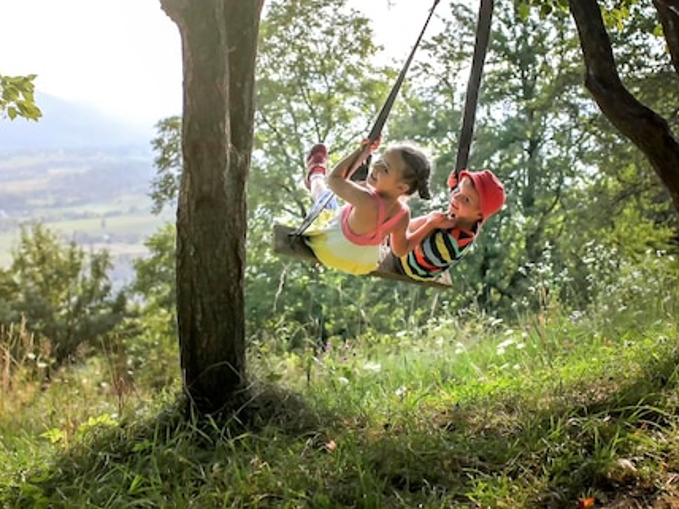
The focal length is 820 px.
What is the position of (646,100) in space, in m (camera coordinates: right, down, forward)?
(3.60, -1.81, 9.69)

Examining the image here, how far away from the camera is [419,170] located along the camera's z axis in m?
3.93

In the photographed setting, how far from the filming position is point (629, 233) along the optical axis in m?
12.0

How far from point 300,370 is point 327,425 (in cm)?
150

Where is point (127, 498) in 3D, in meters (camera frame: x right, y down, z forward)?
(-0.71, 0.81, 2.73)

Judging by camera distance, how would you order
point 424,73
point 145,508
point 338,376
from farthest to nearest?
1. point 424,73
2. point 338,376
3. point 145,508

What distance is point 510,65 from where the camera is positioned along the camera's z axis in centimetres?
1681

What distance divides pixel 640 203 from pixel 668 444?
851cm

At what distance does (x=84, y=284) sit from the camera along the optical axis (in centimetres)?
2579

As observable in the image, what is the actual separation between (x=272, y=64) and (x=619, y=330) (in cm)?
1259

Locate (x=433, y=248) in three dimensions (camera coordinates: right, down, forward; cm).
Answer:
(46, -3, 397)

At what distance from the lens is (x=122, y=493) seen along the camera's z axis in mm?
2728

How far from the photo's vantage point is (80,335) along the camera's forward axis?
24.4 meters

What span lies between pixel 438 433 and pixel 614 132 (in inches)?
333

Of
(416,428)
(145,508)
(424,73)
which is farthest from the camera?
(424,73)

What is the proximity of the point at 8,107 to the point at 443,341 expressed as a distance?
3412mm

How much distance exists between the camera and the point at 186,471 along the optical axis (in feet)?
9.53

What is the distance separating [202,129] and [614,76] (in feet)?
7.77

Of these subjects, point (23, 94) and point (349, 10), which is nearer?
point (23, 94)

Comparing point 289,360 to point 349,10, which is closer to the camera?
point 289,360

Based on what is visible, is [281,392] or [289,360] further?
[289,360]

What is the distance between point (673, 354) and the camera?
13.1 feet

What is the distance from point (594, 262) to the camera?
40.0ft
